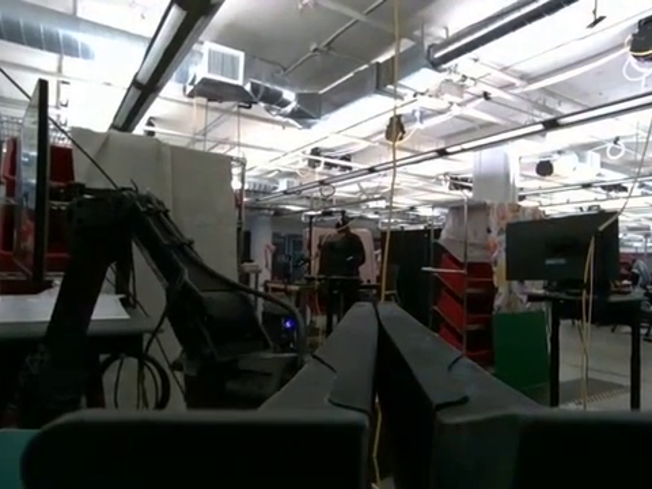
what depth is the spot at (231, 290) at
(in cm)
It's roughly 47.3 cm from the lens.
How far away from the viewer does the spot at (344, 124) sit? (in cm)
It's about 478.7 cm away.
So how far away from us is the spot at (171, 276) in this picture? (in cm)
Close to 46.7 cm.
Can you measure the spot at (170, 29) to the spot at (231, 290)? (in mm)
I'd say 2382 mm.
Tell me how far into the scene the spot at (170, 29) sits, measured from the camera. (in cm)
About 238.5 cm from the camera.
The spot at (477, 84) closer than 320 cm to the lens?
no
